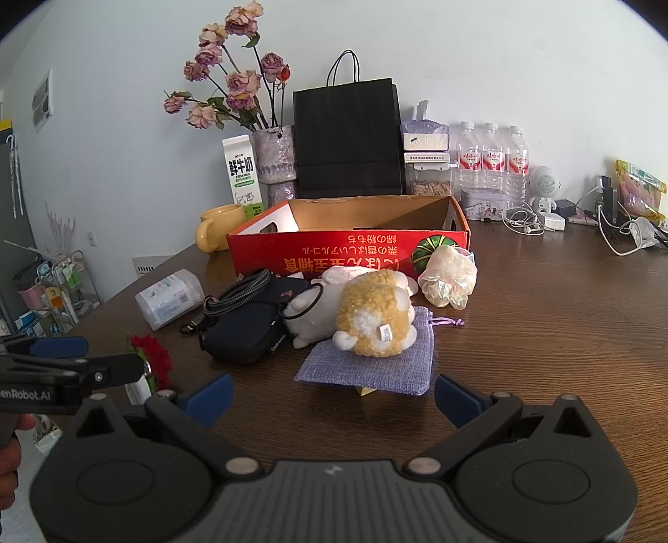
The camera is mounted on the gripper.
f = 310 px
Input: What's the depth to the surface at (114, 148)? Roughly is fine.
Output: approx. 0.97 m
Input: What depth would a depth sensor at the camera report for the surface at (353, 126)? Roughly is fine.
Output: approx. 0.63 m
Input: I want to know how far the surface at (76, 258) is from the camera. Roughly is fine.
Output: approx. 1.35 m
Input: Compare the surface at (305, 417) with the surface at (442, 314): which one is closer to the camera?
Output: the surface at (305, 417)
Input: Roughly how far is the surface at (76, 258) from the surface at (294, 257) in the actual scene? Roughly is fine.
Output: approx. 1.76 m
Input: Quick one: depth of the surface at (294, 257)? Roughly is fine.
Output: approx. 0.41 m
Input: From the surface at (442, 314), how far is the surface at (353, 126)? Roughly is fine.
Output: approx. 0.52 m
